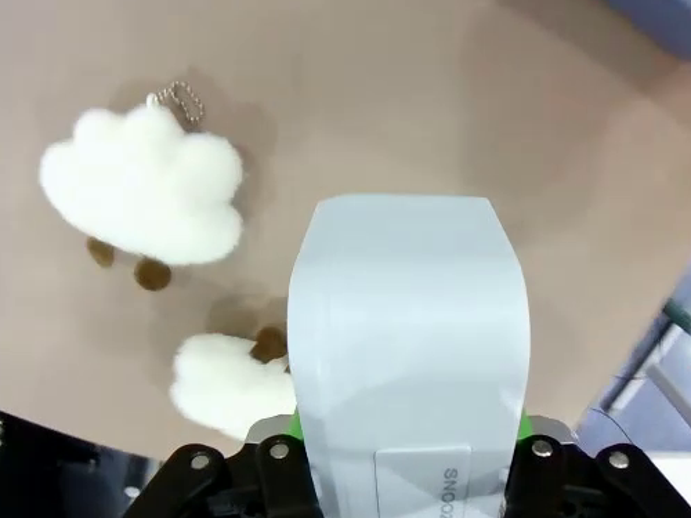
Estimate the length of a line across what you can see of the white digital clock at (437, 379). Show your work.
True size ≈ 4.4 cm
Edge pixels: (293, 379), (527, 379)
Apparent size = 527 − 293 = 234 px
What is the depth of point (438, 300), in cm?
8.5
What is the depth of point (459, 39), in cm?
23.6
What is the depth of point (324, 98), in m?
0.240
